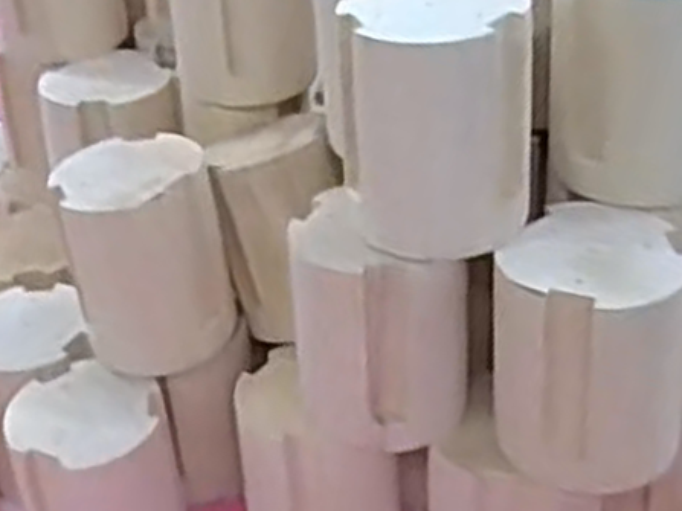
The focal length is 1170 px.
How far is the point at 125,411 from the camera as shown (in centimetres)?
57.7

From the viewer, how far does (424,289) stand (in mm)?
511

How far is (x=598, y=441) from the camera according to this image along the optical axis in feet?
1.67

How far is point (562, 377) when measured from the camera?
0.49 m

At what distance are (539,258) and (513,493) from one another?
0.364ft

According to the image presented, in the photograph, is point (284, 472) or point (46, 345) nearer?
point (284, 472)

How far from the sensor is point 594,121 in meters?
0.52

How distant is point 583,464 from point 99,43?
38.3 centimetres

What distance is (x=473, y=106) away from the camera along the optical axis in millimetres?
465

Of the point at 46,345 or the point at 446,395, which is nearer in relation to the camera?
the point at 446,395

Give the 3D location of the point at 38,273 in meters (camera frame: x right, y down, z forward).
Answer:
(-0.178, 0.011, 0.677)

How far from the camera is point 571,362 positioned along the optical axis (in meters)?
0.49

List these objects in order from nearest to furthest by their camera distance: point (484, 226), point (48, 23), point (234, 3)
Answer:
point (484, 226)
point (234, 3)
point (48, 23)

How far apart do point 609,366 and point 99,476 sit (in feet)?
0.79

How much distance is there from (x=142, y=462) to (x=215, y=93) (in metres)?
0.20

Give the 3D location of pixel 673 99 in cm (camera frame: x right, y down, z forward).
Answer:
(13.9, -6.6, 50.5)

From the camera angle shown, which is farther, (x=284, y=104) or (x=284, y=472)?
(x=284, y=104)

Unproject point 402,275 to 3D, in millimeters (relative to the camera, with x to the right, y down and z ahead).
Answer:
(25, 8, 501)

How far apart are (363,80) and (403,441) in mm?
174

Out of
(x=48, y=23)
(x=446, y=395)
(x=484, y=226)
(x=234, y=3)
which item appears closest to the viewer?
(x=484, y=226)

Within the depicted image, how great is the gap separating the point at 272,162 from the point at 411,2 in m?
0.14

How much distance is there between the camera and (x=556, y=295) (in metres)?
0.48

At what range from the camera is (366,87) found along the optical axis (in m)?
0.47
